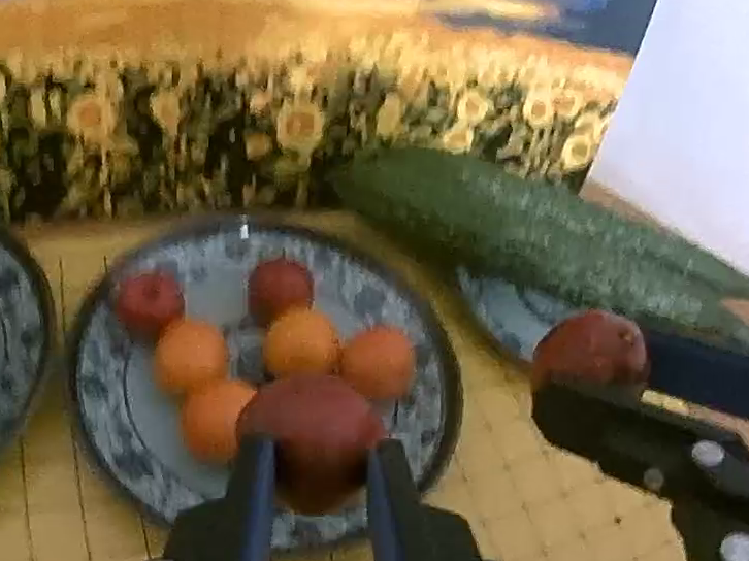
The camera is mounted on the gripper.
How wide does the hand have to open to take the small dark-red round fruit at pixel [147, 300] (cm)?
3.0cm
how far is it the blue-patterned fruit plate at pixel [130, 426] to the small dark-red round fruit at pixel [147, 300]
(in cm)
5.4cm
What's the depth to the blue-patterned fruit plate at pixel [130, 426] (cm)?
25.5cm
